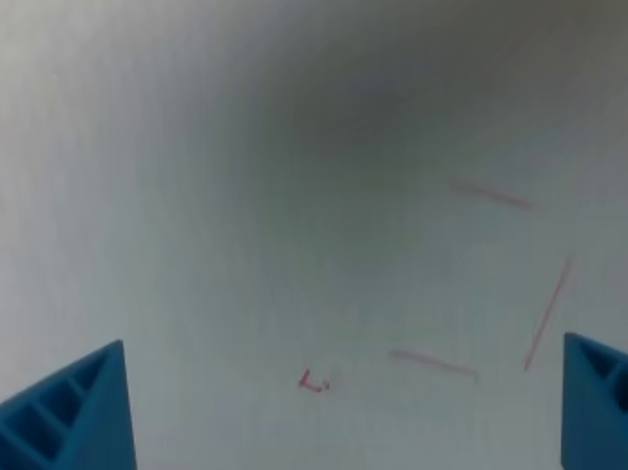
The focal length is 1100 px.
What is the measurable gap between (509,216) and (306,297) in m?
0.08

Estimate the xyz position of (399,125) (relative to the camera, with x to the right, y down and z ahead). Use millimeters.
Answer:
(29, -37, 371)

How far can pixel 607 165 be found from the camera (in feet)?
1.24

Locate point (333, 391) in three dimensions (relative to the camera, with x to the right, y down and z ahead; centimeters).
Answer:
(0.7, 5.7, 39.8)

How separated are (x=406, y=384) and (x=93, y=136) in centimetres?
14.1

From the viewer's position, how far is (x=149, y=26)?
36.0 centimetres

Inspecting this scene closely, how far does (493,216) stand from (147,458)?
0.15 m

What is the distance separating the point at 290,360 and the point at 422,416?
54mm

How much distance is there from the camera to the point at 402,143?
372mm

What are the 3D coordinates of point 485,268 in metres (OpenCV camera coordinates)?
(0.061, 0.012, 0.386)

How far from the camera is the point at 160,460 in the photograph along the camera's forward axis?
405 millimetres

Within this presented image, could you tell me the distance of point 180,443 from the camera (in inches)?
15.88

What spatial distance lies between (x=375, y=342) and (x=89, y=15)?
148 mm

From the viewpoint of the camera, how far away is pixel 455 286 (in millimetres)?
387

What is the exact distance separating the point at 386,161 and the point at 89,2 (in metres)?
0.11

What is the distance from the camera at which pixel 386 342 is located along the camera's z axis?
1.290 feet

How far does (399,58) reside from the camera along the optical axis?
364 millimetres

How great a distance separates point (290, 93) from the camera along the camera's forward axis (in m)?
0.37
